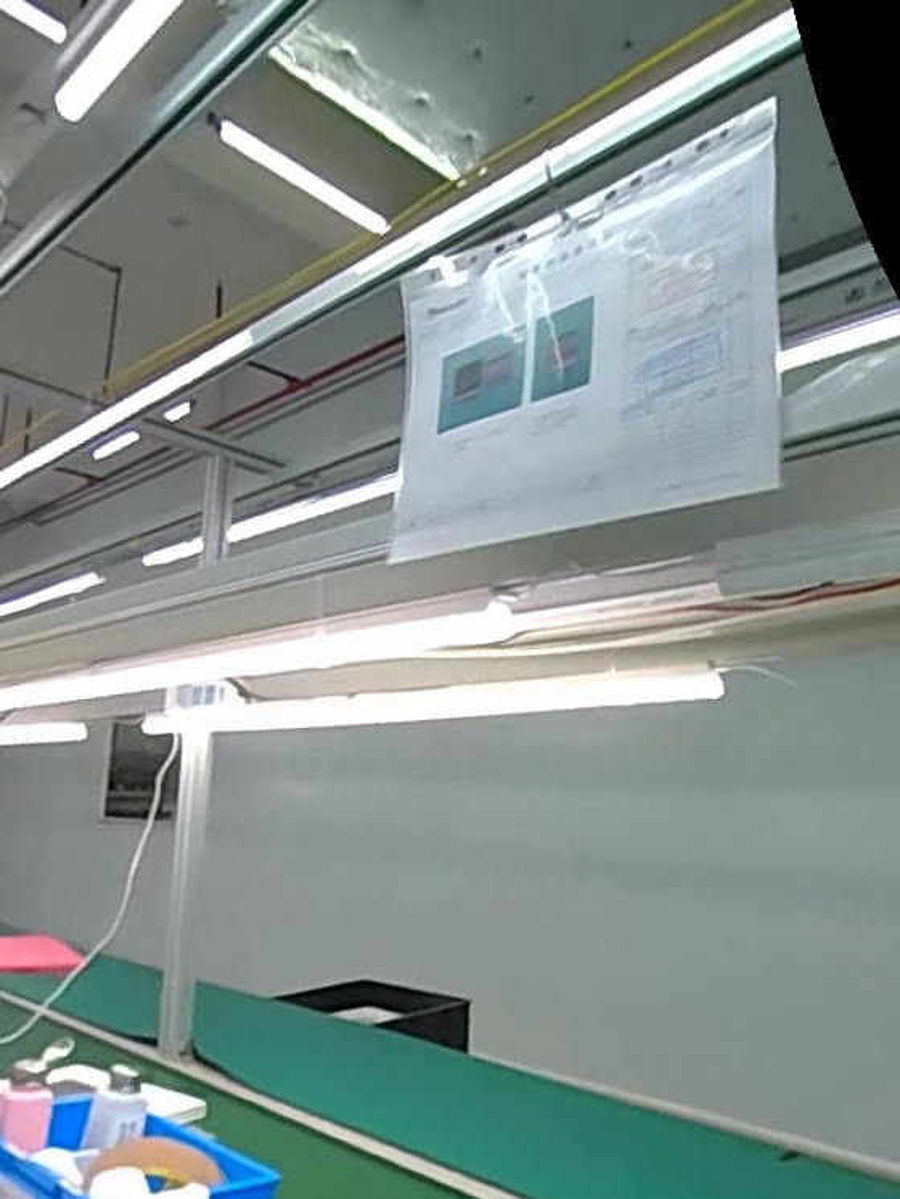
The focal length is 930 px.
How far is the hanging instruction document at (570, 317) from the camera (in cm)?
59.2
